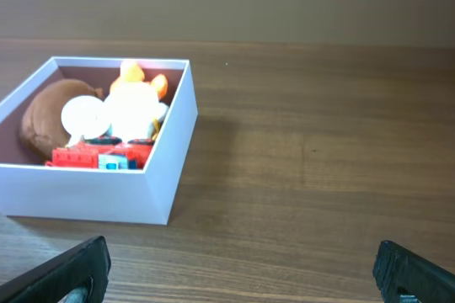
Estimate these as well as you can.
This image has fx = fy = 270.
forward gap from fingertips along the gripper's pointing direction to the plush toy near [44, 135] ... 21 centimetres
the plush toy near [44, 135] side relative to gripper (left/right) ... left
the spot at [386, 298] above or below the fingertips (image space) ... below
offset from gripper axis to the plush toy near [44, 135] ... left: 23 centimetres, down: 4 centimetres
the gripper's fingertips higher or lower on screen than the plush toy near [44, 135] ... lower
